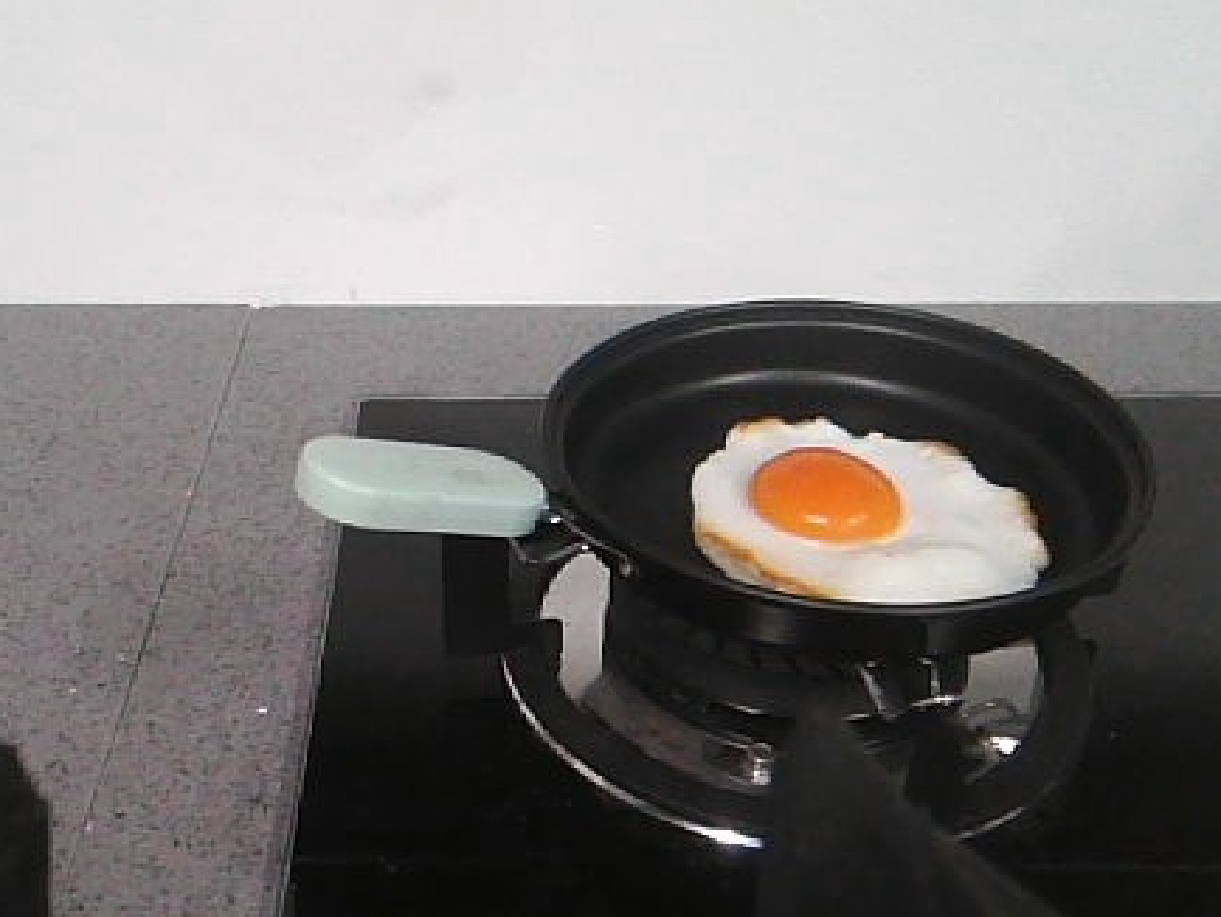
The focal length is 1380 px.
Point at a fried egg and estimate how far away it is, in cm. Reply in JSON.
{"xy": [814, 507], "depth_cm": 37.6}
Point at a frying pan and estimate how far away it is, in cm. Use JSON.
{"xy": [645, 406], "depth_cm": 44.0}
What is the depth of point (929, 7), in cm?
58.3
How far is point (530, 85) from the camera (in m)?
0.607
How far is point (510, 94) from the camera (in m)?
0.609
